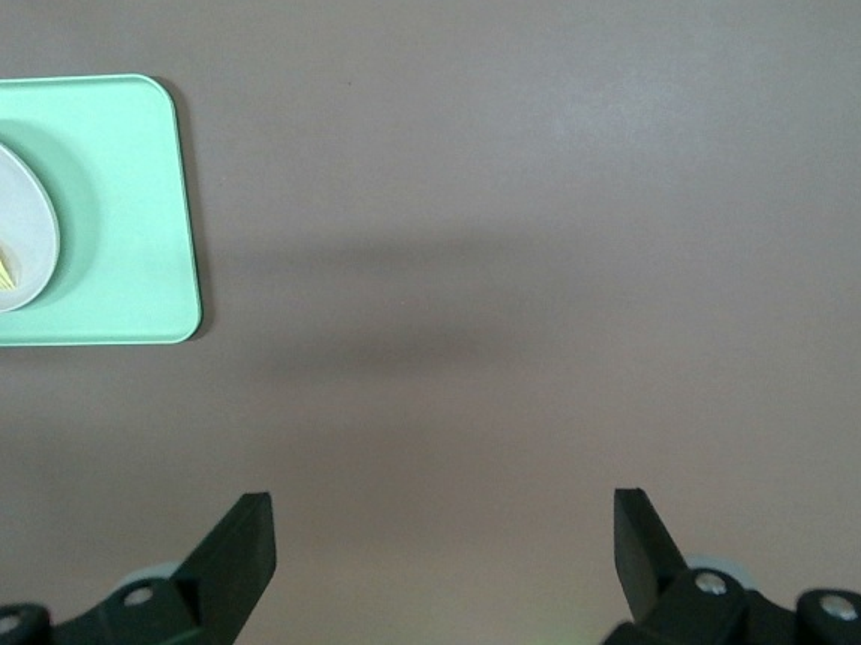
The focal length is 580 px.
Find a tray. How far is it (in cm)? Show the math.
Location: (98, 136)
Opposite edges: (100, 77), (100, 343)
Size in pixels = 343 - 77 = 266 px
True size ≈ 27.2 cm
Distance = focal length * true size / size in pixels = 580 * 27.2 / 266 = 59.3 cm
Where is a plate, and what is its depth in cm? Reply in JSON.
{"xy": [27, 219], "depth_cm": 58.7}
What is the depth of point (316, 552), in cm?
65.4
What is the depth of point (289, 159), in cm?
55.9
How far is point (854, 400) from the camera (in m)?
0.572
